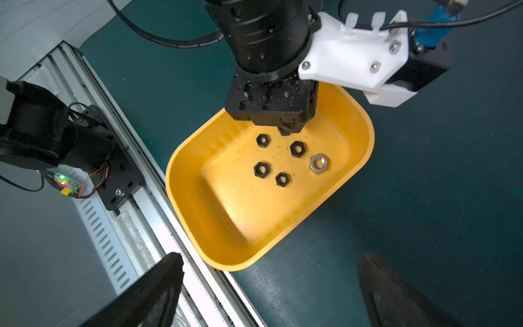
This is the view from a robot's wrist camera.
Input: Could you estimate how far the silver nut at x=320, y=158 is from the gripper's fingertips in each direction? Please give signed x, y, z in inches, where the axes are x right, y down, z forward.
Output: (3.2, -2.1, 6.8)
